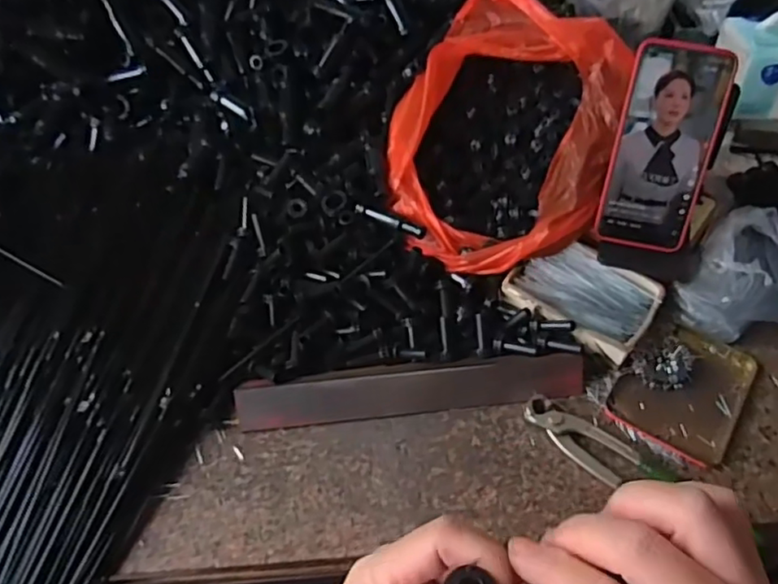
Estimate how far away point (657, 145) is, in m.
0.501
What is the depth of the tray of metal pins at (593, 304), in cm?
55.1
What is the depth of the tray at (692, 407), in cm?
52.6
